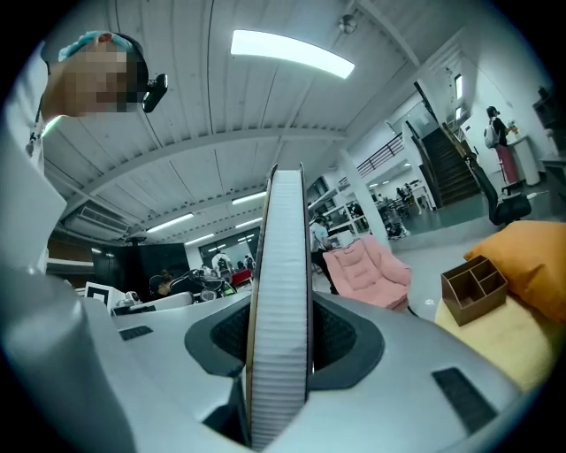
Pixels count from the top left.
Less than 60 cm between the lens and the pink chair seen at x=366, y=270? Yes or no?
no
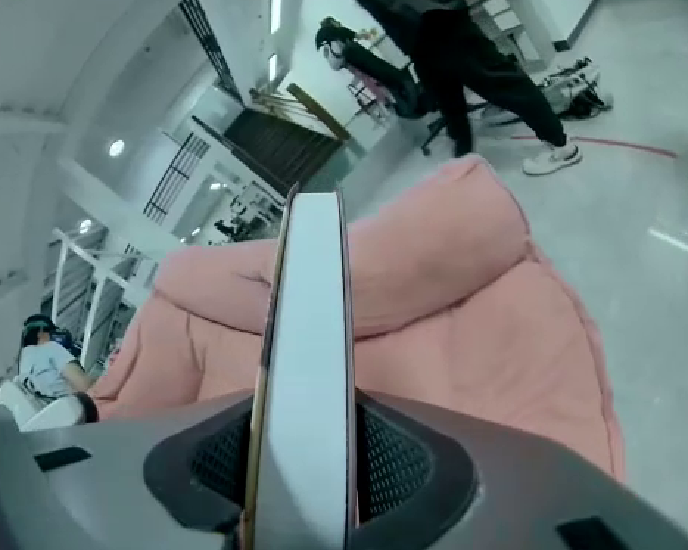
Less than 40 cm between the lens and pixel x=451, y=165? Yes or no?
yes
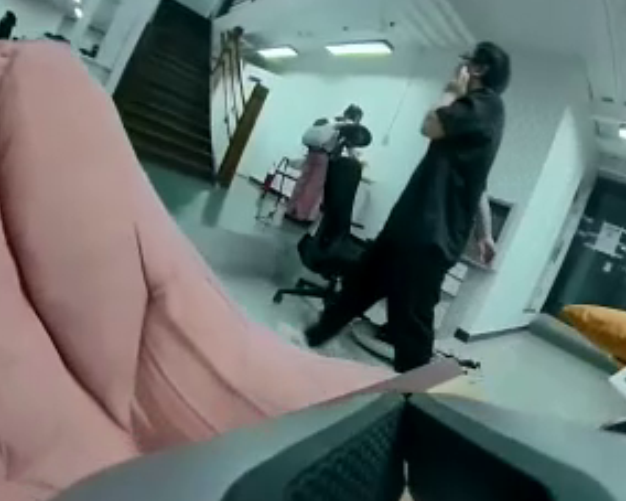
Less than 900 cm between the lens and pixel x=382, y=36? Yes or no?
yes
